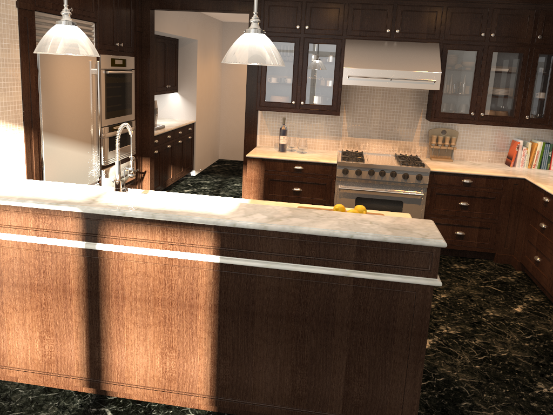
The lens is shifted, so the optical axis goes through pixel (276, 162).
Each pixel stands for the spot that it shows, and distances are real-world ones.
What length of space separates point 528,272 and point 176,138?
471 centimetres

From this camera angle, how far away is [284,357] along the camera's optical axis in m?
2.33

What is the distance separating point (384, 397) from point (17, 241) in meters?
1.97

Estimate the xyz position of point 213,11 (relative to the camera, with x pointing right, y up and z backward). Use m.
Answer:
(-0.71, 1.70, -5.37)

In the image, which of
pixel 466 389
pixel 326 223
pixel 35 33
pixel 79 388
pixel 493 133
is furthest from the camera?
pixel 493 133

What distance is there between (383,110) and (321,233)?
3.38 metres

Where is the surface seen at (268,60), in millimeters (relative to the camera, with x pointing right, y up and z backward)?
(-39, 474, -2227)

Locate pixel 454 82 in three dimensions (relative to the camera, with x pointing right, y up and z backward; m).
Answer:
(1.80, 0.81, -4.83)

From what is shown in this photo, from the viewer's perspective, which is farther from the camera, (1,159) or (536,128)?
(536,128)

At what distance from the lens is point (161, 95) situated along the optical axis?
301 inches

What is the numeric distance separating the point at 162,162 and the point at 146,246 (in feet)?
13.8

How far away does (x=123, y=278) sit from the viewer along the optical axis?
237 centimetres

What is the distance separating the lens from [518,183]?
462 cm

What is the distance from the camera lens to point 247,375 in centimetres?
238

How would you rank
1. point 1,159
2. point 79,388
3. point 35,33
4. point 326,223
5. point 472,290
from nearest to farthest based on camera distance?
point 326,223 → point 79,388 → point 1,159 → point 35,33 → point 472,290

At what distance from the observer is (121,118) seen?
16.8 ft

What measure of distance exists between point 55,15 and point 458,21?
3.70m

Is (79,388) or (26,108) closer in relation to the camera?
(79,388)

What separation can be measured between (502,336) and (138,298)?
2593 millimetres

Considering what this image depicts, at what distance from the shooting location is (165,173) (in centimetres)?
657

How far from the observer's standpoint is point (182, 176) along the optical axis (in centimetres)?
726

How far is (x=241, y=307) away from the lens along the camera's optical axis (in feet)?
7.59
